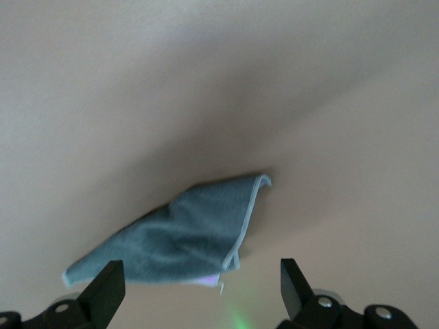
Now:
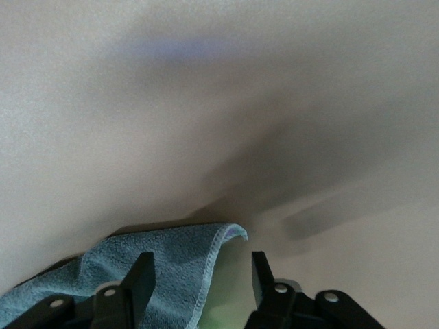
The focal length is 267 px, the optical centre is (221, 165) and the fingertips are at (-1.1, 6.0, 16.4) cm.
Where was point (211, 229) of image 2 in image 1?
[252, 179]
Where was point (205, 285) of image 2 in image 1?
[248, 213]
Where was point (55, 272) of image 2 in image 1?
[153, 215]
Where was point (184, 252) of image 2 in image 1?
[237, 194]
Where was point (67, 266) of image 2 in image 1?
[160, 211]
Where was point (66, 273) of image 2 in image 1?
[160, 215]
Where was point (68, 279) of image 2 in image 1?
[163, 218]
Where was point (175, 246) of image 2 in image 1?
[230, 191]
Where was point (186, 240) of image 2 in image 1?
[237, 187]
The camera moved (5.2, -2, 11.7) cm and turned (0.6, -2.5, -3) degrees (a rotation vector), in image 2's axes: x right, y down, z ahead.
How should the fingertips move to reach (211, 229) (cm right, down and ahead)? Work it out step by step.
Match in image 1: (252, 179)
Lens distortion: small
Without the rotation = (252, 179) rotated by (-0.6, 2.5, 3) degrees = (263, 184)
Disparity in x = 263 - 211 = 52 px
Pixels from centre = 263 - 221 = 42 px
Depth = (focal length * move right - pixels from centre * move ahead) / disparity = (267 * 5.2 - 42 * 11.7) / 52 = (1388.4 - 491.4) / 52 = 897 / 52 = 17.2 cm
Right of the camera = (x - centre x) * depth / focal length = (211 - 221) * 17.2 / 267 = -0.6 cm
Down from the camera = (y - centre y) * depth / focal length = (229 - 165) * 17.2 / 267 = 4.1 cm
Offset = (right, down, depth) - fingertips = (-0.6, 4.1, 17.2) - (-1.1, 6.0, 16.4) = (0.5, -1.9, 0.8) cm
Is that point where the fingertips would close? maybe
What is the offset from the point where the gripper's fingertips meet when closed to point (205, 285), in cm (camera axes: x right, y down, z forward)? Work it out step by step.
Match in image 1: (248, 213)
Lens distortion: small
Without the rotation = (248, 213) rotated by (-0.6, 2.5, 3) degrees = (257, 218)
Disparity in y = 218 - 285 = -67 px
Pixels from centre = 218 - 165 = 53 px
Depth = (focal length * move down - pixels from centre * move ahead) / disparity = (267 * (-2) - 53 * 11.7) / (-67) = (-534 - 620.1) / (-67) = -1154.1 / (-67) = 17.2 cm
Right of the camera = (x - centre x) * depth / focal length = (205 - 221) * 17.2 / 267 = -1.0 cm
Down from the camera = (y - centre y) * depth / focal length = (285 - 165) * 17.2 / 267 = 7.7 cm
Offset = (right, down, depth) - fingertips = (-1.0, 7.7, 17.2) - (-1.1, 6.0, 16.4) = (0.1, 1.7, 0.8) cm
Is that point where the fingertips would close? no
